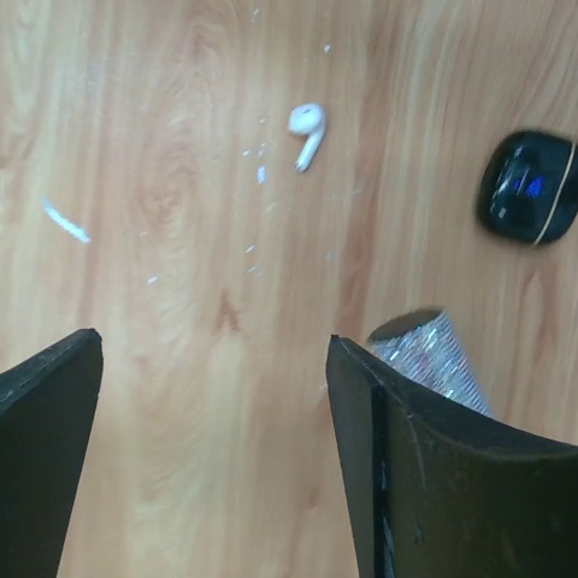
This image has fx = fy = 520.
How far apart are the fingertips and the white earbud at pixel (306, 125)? 0.149 metres
